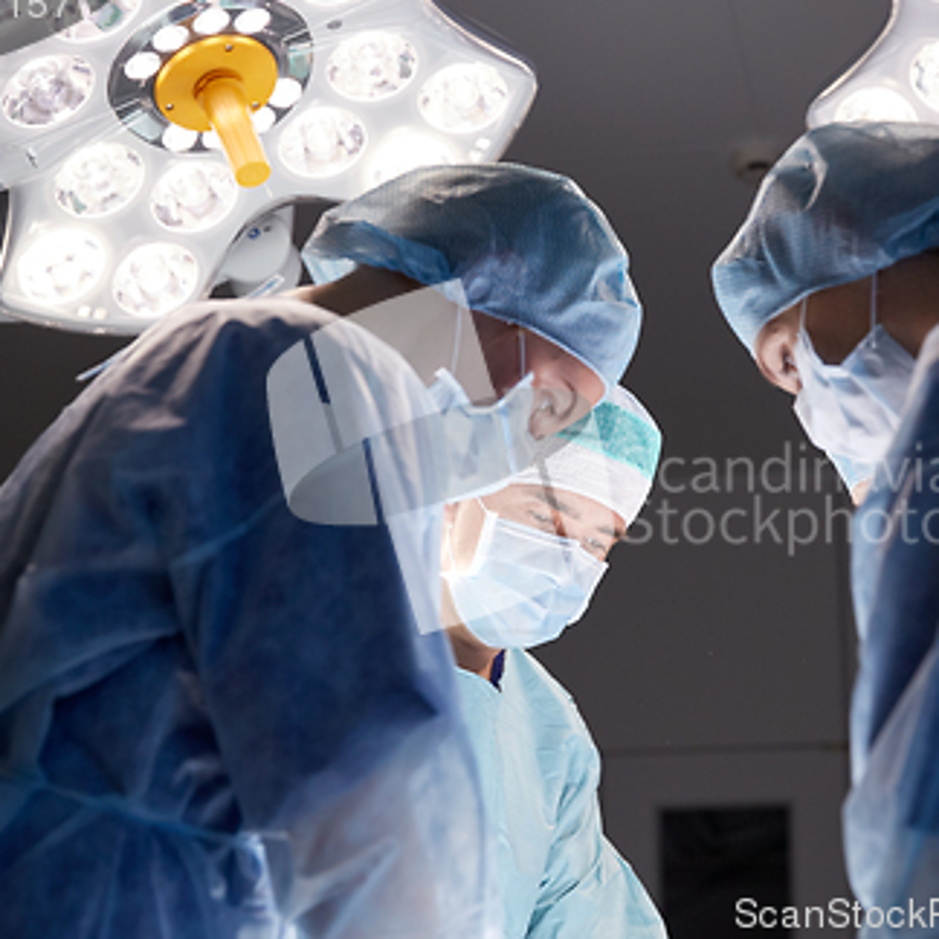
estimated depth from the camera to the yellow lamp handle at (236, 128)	183cm
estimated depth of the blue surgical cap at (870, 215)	172cm
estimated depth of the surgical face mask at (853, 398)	175cm
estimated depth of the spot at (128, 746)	147cm
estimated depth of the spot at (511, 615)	221cm
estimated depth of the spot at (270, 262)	205cm
